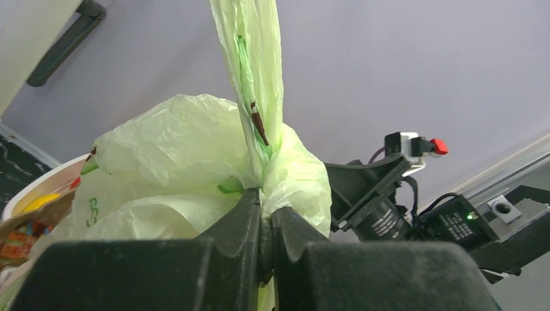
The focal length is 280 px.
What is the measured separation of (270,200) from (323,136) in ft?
1.73

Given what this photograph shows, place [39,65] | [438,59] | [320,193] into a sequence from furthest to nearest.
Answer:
[438,59] → [39,65] → [320,193]

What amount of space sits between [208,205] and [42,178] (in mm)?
467

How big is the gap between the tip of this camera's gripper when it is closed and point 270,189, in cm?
3.1

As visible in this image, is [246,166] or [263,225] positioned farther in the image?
[246,166]

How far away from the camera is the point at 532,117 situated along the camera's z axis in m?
0.62

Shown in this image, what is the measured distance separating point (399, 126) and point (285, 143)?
56.7 cm

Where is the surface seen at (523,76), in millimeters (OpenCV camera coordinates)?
(533, -173, 582)

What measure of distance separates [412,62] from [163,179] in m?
0.57

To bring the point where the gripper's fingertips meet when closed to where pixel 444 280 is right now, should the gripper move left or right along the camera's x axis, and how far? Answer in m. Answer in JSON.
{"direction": "right", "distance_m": 0.021}

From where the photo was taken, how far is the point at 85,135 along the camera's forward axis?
602mm

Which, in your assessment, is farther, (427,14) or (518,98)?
(518,98)

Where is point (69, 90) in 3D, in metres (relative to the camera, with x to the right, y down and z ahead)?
(-0.405, -0.137, 0.558)

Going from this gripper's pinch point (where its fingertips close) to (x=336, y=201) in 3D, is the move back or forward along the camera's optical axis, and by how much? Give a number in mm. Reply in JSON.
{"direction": "forward", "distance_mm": 130}

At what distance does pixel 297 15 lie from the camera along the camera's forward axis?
51.6 centimetres

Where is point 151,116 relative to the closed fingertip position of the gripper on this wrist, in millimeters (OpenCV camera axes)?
(-68, -42, 18)

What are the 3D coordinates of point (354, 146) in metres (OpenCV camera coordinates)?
(0.192, -0.026, 0.636)

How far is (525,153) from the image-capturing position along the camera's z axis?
0.64 meters

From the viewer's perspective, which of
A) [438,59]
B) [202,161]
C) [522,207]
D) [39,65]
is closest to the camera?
[202,161]

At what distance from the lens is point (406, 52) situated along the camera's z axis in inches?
21.77

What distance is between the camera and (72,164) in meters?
0.52

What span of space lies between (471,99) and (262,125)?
659mm

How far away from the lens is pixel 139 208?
14.4cm

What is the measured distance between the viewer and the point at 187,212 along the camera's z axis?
0.14m

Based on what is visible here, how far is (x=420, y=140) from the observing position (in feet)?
1.07

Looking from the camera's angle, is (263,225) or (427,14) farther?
(427,14)

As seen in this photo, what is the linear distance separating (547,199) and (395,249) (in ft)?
2.83
